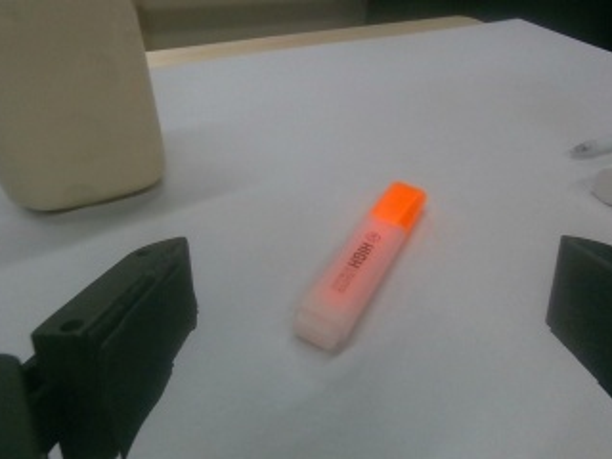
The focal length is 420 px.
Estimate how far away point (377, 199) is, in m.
0.259
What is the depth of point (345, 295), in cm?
18.4
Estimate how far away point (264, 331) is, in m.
0.183
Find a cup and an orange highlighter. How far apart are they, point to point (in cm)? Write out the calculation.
Cup: pixel (39, 64), depth ≈ 17.6 cm
Orange highlighter: pixel (335, 301), depth ≈ 18.1 cm
Gap in the image plane ≈ 16.3 cm
Depth gap = 18.1 - 17.6 = 0.5 cm
Distance = sqrt(gap in the image plane^2 + depth gap^2) = sqrt(16.3^2 + 0.5^2) = 16.3 cm
